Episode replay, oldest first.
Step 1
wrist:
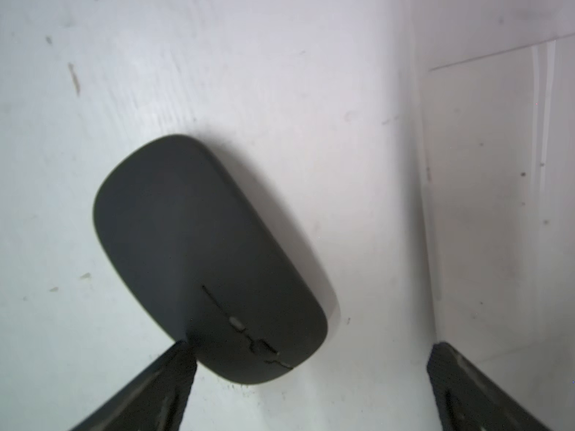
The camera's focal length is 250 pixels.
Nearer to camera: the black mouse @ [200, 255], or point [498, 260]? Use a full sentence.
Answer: Comparing how far the black mouse @ [200, 255] and point [498, 260] are from the camera, the nearer is the black mouse @ [200, 255].
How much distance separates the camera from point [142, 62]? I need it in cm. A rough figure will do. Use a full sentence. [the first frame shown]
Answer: From the lens, point [142, 62] is about 10 centimetres away.
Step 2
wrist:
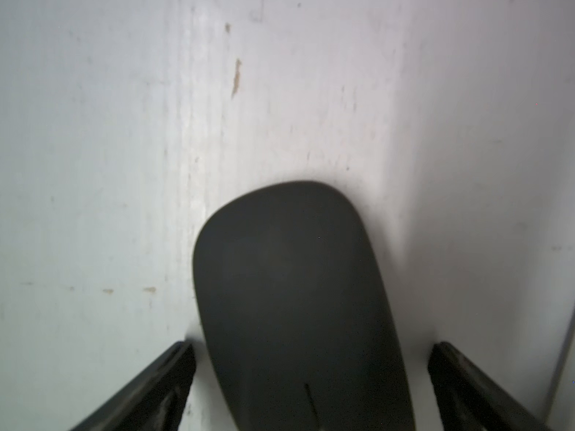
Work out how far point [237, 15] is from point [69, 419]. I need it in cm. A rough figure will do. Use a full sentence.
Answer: In the real scene, point [237, 15] and point [69, 419] are separated by 15 centimetres, point to point.
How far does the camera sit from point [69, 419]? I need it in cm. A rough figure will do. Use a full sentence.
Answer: The distance between the lens and point [69, 419] is 10 centimetres.
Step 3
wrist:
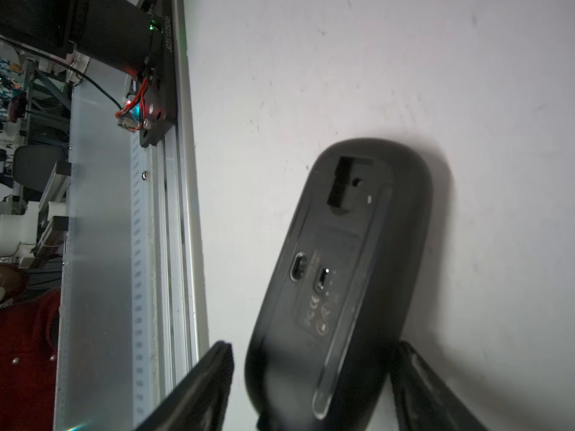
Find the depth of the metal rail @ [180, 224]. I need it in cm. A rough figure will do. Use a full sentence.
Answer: Looking through the camera, the metal rail @ [180, 224] is about 22 centimetres away.
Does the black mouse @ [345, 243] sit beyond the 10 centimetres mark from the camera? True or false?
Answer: false
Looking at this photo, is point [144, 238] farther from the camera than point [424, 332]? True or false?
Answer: true
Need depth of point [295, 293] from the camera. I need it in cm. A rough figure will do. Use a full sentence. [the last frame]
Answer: Point [295, 293] is at a depth of 9 centimetres.
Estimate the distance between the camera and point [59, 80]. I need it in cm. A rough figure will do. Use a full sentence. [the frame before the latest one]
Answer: The image puts point [59, 80] at a depth of 8 centimetres.
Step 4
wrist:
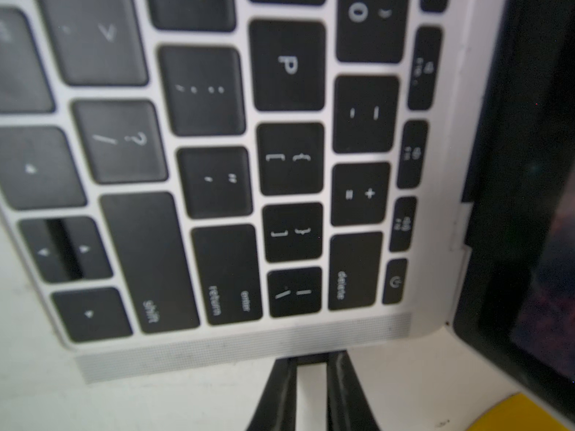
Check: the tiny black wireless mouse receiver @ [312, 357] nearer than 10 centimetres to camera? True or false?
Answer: true
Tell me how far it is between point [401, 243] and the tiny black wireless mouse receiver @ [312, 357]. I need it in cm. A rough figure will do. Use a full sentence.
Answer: The estimated distance from the tiny black wireless mouse receiver @ [312, 357] to point [401, 243] is 4 centimetres.
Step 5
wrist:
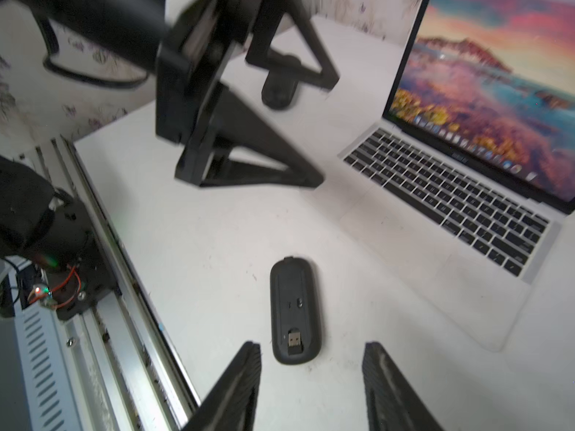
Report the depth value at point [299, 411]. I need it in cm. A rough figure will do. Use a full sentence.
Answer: The camera's distance to point [299, 411] comes out to 25 centimetres.
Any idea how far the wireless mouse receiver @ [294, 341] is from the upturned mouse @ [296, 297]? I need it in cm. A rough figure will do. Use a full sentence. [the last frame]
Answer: Going straight from the wireless mouse receiver @ [294, 341] to the upturned mouse @ [296, 297] covers 4 centimetres.
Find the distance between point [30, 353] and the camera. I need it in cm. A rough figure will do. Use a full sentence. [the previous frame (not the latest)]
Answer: From the look of it, point [30, 353] is 7 centimetres from the camera.
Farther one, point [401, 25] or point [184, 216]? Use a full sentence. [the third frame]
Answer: Between point [401, 25] and point [184, 216], the one lying at greater depth is point [184, 216].
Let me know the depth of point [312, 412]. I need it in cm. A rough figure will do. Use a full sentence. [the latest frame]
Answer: The camera is separated from point [312, 412] by 25 centimetres.
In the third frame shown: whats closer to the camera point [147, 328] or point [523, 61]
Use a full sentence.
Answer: In the comparison between point [147, 328] and point [523, 61], the closer to the camera is point [523, 61].
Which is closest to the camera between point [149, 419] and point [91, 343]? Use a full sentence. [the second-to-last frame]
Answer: Between point [149, 419] and point [91, 343], the one that comes first in depth is point [91, 343].
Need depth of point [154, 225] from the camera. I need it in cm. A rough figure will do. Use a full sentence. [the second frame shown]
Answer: Along the camera's viewing axis, point [154, 225] is 8 centimetres out.
